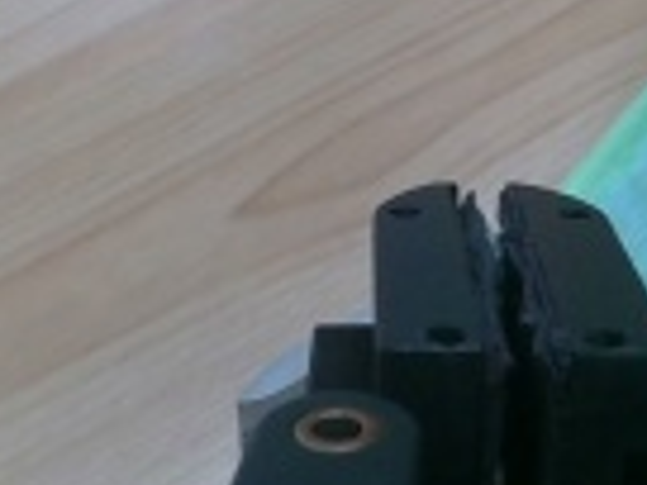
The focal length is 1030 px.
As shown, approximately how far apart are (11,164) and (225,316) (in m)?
0.048

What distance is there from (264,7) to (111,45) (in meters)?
0.029

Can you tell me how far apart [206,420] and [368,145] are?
0.183 feet

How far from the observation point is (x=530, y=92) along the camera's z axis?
0.184m

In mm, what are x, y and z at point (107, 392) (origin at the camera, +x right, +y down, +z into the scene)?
(-33, 23, 161)

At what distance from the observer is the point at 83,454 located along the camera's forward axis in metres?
0.157

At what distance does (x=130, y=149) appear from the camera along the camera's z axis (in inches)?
7.17

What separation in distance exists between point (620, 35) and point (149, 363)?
0.340 feet

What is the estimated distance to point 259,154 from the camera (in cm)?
18.0

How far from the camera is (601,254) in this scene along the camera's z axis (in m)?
0.097

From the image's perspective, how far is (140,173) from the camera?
18.0cm

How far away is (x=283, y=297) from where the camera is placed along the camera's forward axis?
167 mm

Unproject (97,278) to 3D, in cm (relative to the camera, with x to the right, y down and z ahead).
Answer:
(-3.6, 0.6, 17.0)

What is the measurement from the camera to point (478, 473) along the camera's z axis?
8.1 cm

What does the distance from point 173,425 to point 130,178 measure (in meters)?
0.045

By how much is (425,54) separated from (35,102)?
0.230ft

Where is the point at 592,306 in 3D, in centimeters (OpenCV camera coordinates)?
(2.3, 0.6, 8.7)

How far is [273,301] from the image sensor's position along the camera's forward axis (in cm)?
16.7
